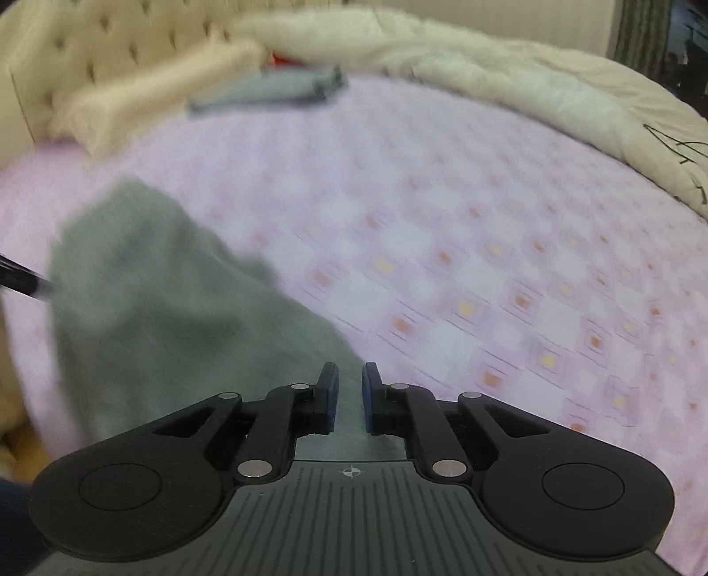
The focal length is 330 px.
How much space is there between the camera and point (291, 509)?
0.048 m

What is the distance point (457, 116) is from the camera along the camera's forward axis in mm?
572

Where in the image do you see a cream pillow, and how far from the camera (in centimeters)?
(146, 110), 58.5 centimeters

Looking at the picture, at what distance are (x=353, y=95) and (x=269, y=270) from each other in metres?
0.532

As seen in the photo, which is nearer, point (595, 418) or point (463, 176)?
point (595, 418)

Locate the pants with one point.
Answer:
(155, 310)

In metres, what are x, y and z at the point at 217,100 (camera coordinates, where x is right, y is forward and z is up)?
(-0.305, 0.619, 0.460)

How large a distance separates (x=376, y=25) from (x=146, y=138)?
3.197 ft

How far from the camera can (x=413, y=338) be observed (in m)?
0.272

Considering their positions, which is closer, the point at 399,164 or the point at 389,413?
the point at 389,413

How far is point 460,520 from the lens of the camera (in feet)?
0.145

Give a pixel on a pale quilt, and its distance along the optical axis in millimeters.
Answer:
(531, 97), 575 millimeters

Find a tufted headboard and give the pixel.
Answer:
(66, 66)

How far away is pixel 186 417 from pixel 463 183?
432mm

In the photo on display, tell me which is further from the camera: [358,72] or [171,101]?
[358,72]

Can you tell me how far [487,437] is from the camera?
0.068 meters

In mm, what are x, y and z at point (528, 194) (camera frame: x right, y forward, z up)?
(249, 404, 149)

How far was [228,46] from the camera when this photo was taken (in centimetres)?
73.7

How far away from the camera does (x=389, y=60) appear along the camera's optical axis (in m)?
0.727

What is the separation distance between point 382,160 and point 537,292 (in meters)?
0.279

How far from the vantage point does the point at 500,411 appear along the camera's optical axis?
0.080 m
